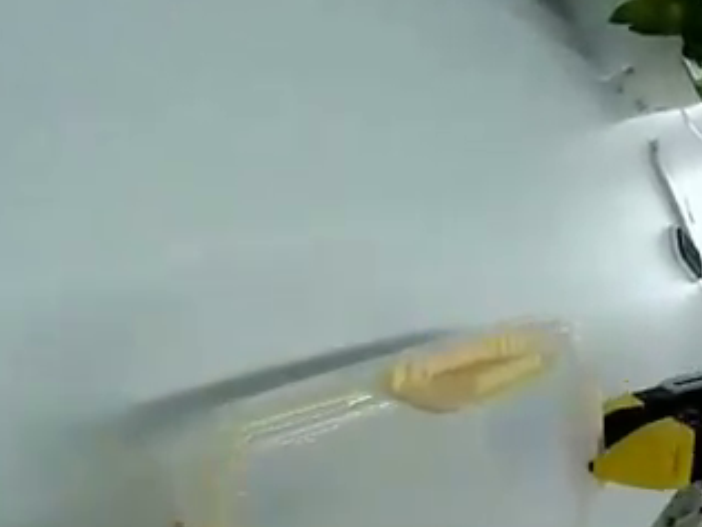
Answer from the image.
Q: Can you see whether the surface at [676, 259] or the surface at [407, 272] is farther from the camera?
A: the surface at [676, 259]
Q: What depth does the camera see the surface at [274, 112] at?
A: 0.211 meters
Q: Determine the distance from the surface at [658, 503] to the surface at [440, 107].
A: 0.461 meters
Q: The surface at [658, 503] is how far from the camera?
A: 0.388 meters
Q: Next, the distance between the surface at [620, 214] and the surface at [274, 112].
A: 0.364 meters
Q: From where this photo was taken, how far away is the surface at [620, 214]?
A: 0.413 meters
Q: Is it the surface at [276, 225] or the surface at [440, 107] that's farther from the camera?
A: the surface at [440, 107]
